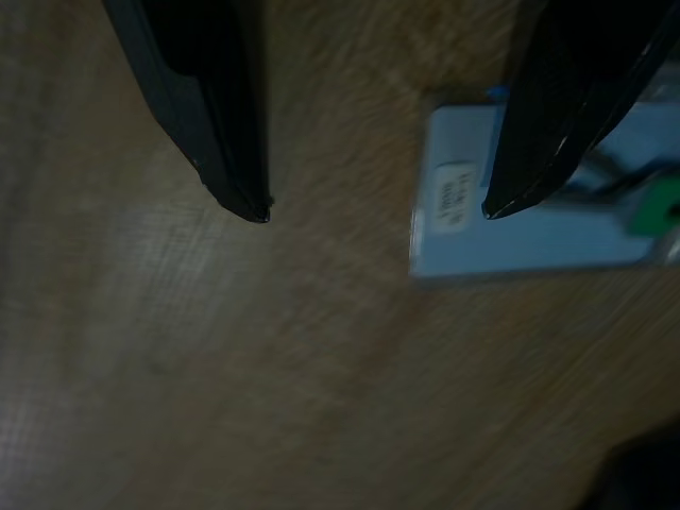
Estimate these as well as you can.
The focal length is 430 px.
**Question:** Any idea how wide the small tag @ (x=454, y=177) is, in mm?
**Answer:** Probably around 12 millimeters.

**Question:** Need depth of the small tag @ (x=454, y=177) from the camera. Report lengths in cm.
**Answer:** Looks like 12.3 centimeters.

